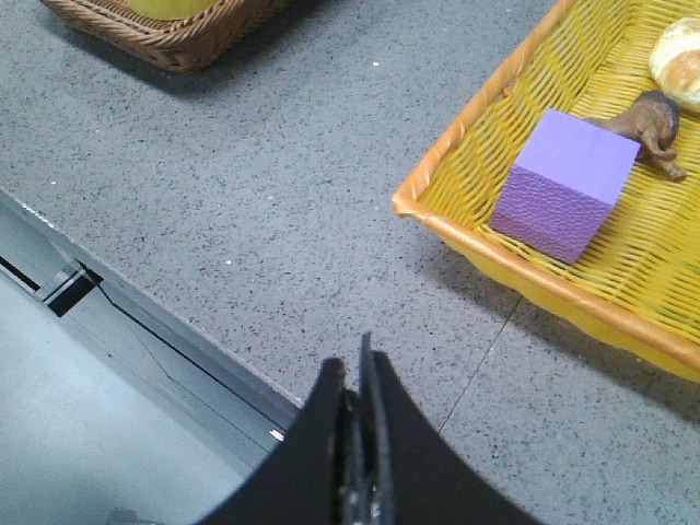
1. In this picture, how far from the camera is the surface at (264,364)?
13.0 inches or so.
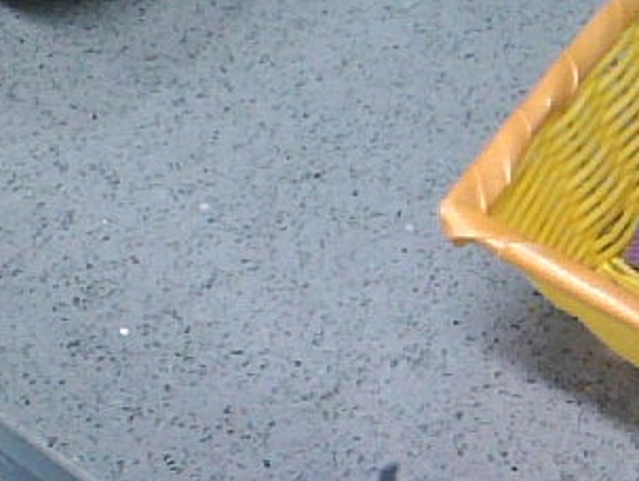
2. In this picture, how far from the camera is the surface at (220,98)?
17.5 inches or so.
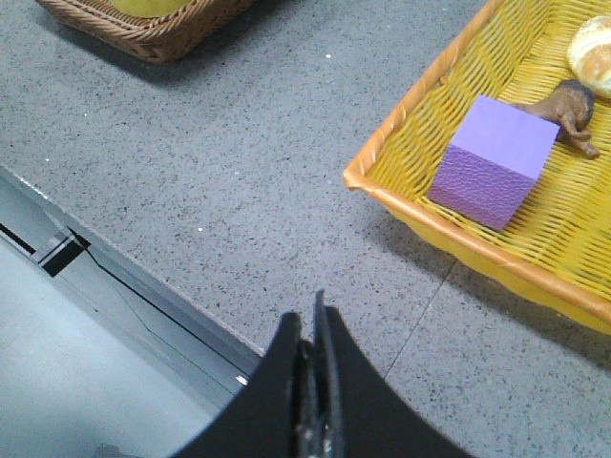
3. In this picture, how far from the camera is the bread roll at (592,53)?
16.4 inches or so.
